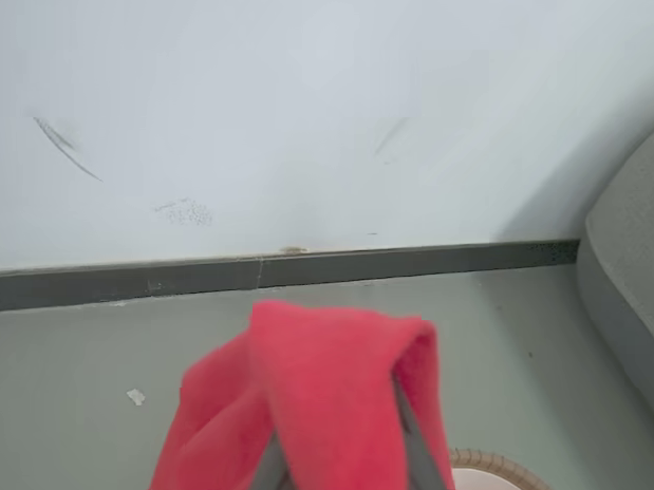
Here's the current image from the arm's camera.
the point at (575, 152) z-depth (cm): 54.3
the point at (80, 135) z-depth (cm): 39.3
the point at (460, 435) z-depth (cm): 48.7
